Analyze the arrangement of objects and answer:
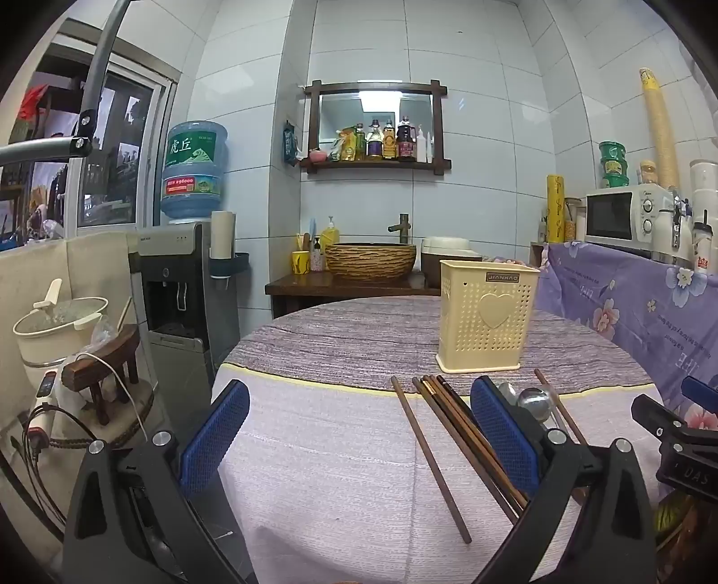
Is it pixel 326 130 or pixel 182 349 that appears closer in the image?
pixel 182 349

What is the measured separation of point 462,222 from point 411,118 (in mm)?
638

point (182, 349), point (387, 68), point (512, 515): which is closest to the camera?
point (512, 515)

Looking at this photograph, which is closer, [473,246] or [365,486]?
[365,486]

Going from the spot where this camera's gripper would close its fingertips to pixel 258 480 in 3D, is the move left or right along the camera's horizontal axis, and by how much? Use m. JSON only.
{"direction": "left", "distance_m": 0.085}

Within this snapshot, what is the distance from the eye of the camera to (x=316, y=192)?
1.37 m

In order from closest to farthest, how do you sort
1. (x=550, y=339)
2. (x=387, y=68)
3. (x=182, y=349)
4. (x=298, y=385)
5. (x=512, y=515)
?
1. (x=512, y=515)
2. (x=298, y=385)
3. (x=550, y=339)
4. (x=182, y=349)
5. (x=387, y=68)

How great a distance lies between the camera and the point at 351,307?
0.70 metres

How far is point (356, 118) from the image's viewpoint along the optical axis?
126.6 centimetres

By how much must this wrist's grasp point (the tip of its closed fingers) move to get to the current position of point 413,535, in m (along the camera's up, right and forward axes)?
(-0.129, 0.038, 0.008)

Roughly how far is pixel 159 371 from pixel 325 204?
3.769 ft

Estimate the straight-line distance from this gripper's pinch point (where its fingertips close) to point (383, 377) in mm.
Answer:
252

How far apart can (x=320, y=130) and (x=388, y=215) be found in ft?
2.06

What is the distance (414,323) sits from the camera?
0.59 m

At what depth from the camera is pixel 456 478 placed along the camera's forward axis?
0.19 m

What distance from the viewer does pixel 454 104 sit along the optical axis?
1.18 metres

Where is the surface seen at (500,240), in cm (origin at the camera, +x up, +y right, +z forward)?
(33.3, 76.9, 134.0)

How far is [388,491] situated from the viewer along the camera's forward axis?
7.20 inches

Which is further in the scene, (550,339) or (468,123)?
(468,123)

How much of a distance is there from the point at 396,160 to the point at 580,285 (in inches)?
40.21

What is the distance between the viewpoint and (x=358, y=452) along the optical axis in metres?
0.23

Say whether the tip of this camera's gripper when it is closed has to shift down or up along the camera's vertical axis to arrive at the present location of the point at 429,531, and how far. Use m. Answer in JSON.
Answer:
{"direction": "down", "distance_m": 0.128}

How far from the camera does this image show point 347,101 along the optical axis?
1.24 meters

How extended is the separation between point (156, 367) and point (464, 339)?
1.18 m

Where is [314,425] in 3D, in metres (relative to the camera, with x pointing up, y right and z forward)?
(-0.131, -0.048, 0.268)

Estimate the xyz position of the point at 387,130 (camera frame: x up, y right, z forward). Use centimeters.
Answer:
(85.4, 14.1, 118.3)

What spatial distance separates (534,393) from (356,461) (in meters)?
0.22
